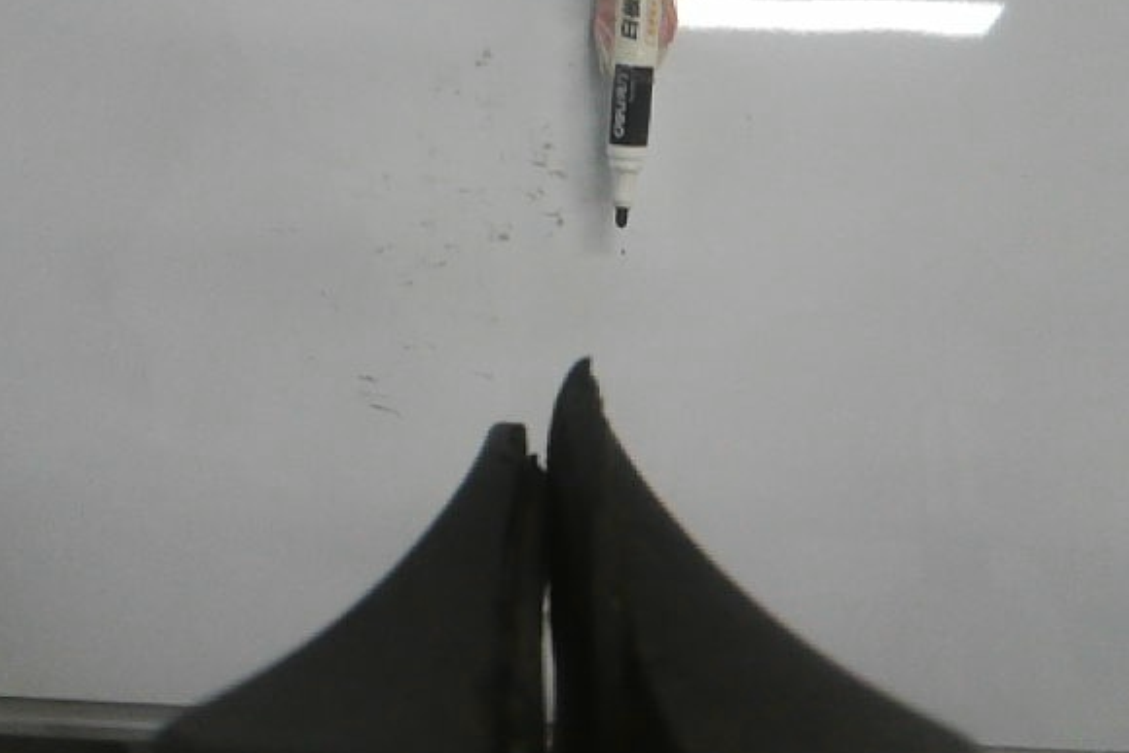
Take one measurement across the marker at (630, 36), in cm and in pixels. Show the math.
Real span ≈ 2.6 cm
Edges: (597, 35), (669, 38)
Span in the image = √((669 - 597)² + (38 - 35)²) = 72 px
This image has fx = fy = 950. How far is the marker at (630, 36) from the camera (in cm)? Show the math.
Depth = focal length · real span / span in the image = 950 · 2.6 / 72 = 34.3 cm
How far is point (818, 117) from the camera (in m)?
0.359
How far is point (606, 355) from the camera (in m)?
0.383
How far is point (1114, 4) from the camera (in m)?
0.346
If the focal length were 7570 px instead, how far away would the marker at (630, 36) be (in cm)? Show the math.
Depth = focal length · real span / span in the image = 7570 · 2.6 / 72 = 273.4 cm
